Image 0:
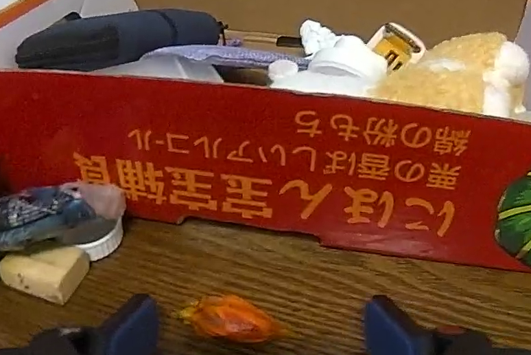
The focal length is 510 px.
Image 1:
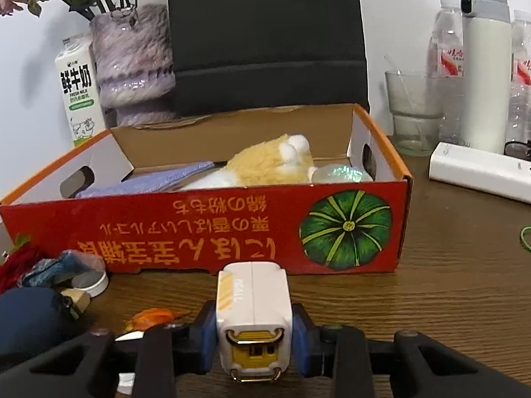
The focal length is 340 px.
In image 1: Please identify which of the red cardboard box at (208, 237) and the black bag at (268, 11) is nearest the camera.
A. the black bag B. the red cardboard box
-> B.
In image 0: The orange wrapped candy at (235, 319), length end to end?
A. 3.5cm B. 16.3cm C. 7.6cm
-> A.
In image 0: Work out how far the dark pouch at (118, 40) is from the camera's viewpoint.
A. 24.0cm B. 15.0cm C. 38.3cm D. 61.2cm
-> A.
